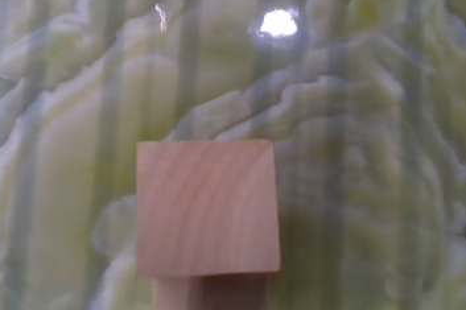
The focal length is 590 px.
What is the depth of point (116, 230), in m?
0.306
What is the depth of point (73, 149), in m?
0.310
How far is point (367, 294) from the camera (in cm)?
30.5
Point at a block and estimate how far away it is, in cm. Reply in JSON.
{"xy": [209, 235], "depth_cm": 16.3}
